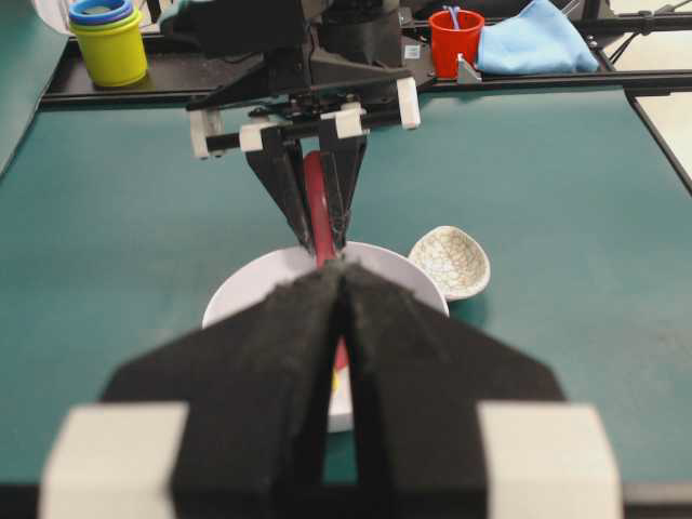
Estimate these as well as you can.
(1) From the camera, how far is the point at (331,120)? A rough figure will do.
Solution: 39 cm
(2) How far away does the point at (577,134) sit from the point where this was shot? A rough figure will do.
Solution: 70 cm
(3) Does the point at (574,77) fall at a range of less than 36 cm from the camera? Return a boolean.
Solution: false
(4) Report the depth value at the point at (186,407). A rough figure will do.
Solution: 6 cm
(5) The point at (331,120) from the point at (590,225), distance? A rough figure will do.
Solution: 30 cm
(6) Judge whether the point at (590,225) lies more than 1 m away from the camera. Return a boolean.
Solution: false
